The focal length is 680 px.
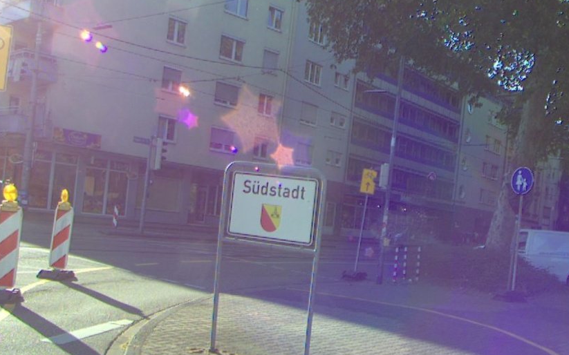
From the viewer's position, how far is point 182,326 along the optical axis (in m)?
7.94

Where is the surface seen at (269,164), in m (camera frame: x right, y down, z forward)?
(-0.93, -0.82, 45.01)

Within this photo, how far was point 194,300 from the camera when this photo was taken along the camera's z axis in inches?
428

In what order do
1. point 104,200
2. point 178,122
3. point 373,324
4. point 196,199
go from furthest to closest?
point 196,199 → point 178,122 → point 104,200 → point 373,324

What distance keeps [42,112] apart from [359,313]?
24906mm

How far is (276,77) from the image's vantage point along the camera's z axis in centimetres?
4508

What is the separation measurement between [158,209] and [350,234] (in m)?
17.9

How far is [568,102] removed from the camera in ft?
53.0

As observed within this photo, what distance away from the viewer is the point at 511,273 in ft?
60.0

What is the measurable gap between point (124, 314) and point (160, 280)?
454cm

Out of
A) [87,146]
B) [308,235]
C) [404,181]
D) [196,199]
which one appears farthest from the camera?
[404,181]

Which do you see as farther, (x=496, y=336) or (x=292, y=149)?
(x=292, y=149)

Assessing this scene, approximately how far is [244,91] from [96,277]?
103ft

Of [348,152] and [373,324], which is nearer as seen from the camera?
[373,324]

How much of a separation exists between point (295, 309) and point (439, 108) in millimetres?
55671

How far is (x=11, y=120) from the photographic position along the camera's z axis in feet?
113

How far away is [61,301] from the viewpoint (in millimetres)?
9464

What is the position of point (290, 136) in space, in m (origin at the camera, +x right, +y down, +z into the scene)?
(0.46, -2.64, 46.42)

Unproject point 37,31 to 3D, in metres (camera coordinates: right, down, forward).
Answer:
(-12.58, -7.15, 36.40)

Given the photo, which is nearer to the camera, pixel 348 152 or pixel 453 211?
pixel 348 152

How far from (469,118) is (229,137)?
111ft

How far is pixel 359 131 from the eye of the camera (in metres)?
56.3

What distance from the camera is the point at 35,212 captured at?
3499cm
